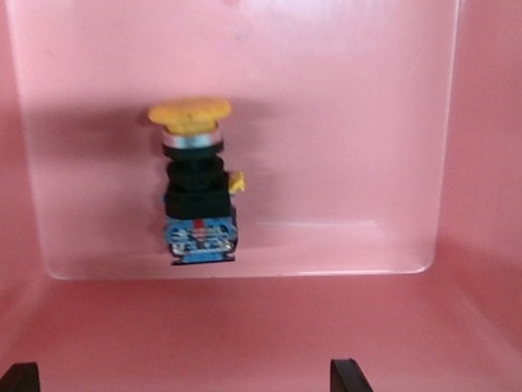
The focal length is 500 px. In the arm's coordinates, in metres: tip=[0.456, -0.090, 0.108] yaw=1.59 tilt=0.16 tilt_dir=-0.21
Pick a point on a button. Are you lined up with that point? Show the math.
Button: at (197, 190)
Spot straight below the gripper: (201, 261)
Offset right in the picture ≈ -0.002 m
Offset up in the picture ≈ 0.037 m
Picture right, in the arm's axes = (cos(yaw), sin(yaw)) = (cos(1.59), sin(1.59)) = (-0.019, 1.000)
Picture up, in the arm's axes = (-sin(yaw), cos(yaw)) = (-1.000, -0.019)
Move = offset right × picture right + offset up × picture up = -0.002 × (-0.019, 1.000) + 0.037 × (-1.000, -0.019) = (-0.037, -0.003) m
Target = tip + move = (0.456, -0.090) + (-0.037, -0.003) = (0.419, -0.093) m
Length of the move = √((-0.037)² + (-0.003)²) = 0.037 m
Lined up (within 0.02 m)? 0.037 ≥ 0.02, so no
